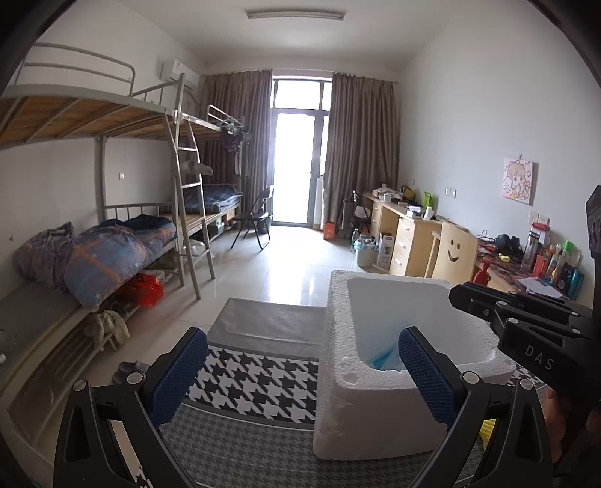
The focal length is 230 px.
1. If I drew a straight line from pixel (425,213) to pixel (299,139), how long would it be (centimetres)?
Taking depth into account, pixel (425,213) and pixel (299,139) are 247.8 cm apart.
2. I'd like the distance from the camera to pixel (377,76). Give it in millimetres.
Measured from the camera, pixel (377,76) is 2764 mm away.
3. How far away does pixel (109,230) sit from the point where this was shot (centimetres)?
The camera is separated from pixel (109,230) by 96.2 cm.
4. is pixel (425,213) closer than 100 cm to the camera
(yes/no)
No
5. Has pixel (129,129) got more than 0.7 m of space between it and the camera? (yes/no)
Yes
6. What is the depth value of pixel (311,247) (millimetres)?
The distance between the lens and pixel (311,247) is 3095 mm.
